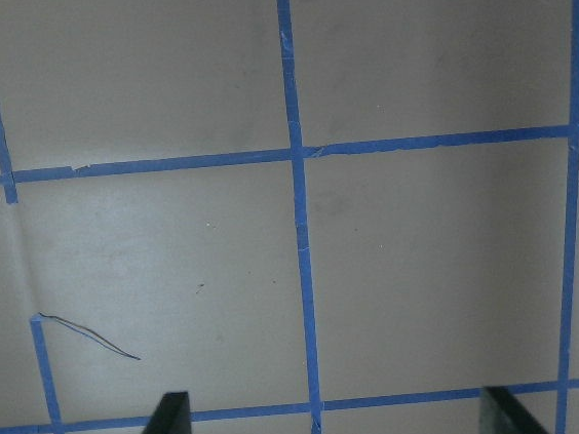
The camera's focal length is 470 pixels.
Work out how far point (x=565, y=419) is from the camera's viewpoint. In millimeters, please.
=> 457 mm
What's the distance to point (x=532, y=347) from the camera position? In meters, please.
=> 0.442 m
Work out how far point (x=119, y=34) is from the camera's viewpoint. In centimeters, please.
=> 38.7 cm
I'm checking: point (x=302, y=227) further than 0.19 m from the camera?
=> Yep
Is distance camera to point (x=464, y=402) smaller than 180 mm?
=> Nope
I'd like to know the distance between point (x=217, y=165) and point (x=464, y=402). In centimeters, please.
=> 32.5 cm
